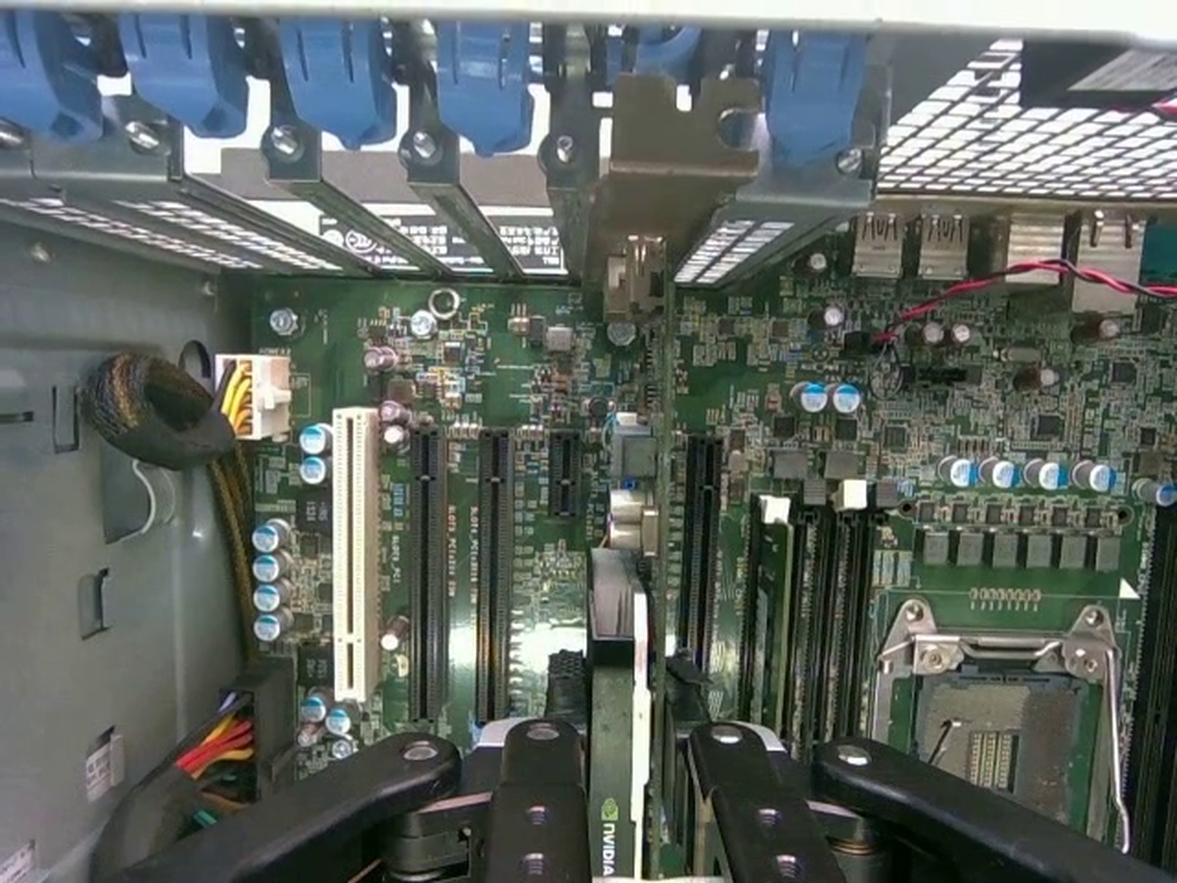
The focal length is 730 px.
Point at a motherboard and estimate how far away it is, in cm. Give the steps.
Pixel: (885, 519)
Endpoints: (253, 469), (1153, 544)
Apparent size = sqrt((1153 - 253)^2 + (544 - 469)^2) = 903 px
Actual size ≈ 27.5 cm
Distance = focal length * actual size / apparent size = 730 * 27.5 / 903 = 22.2 cm
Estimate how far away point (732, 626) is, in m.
0.22
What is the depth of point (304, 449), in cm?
21.3
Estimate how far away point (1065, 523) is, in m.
0.22
